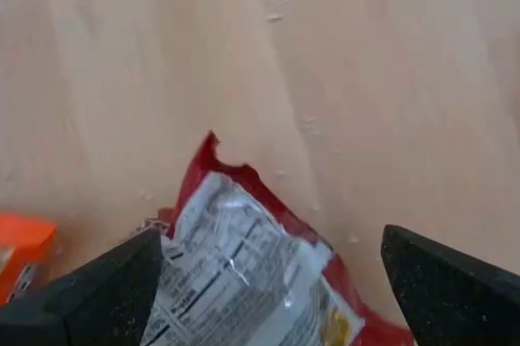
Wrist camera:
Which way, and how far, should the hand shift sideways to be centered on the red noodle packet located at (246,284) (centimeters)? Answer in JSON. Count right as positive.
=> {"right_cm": -0.9}
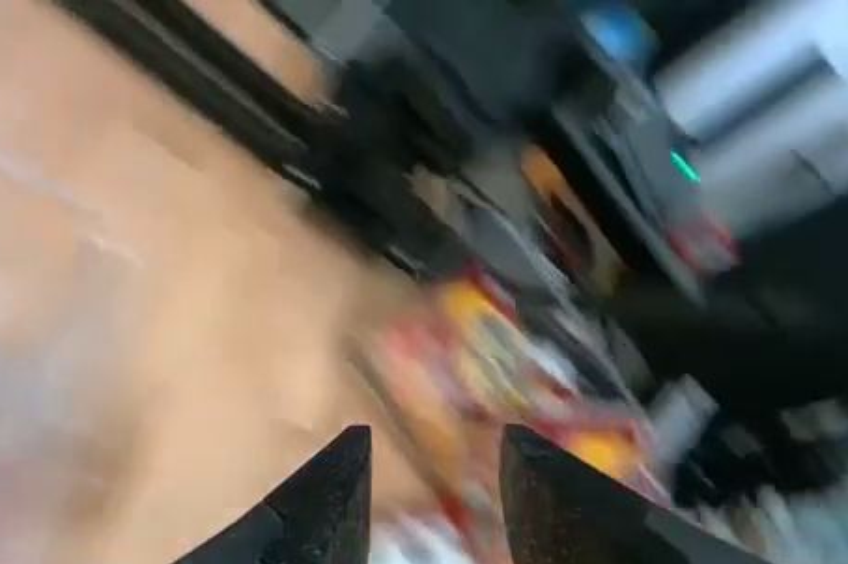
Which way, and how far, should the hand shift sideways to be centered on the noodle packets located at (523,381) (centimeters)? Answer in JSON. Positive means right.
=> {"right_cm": 9.1}
